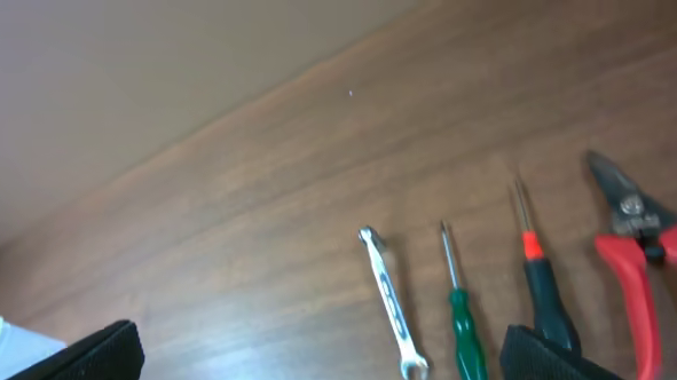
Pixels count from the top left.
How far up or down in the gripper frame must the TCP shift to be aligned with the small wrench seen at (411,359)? down 0.148 m
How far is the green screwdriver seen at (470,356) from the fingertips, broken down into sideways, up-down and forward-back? right 0.100 m, down 0.125 m, forward 0.113 m
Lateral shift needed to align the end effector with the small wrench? right 0.067 m
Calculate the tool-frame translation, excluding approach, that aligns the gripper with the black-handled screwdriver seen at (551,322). right 0.146 m, down 0.094 m
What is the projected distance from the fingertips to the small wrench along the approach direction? 0.131 m
